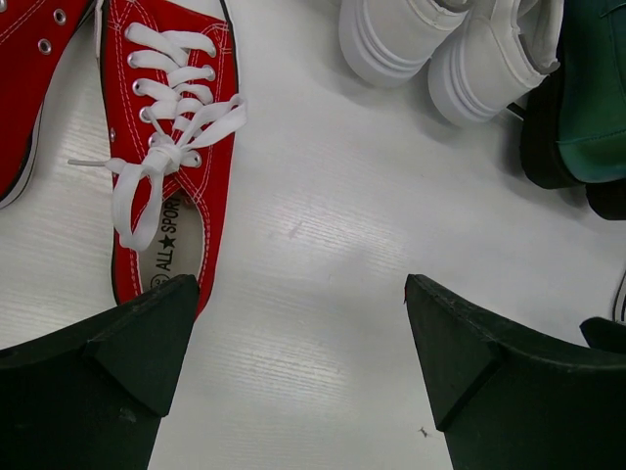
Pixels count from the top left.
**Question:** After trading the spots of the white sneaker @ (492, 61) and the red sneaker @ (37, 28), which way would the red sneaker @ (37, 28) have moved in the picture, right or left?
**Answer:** Right.

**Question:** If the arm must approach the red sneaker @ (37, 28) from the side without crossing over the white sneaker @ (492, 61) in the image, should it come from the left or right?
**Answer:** Left.

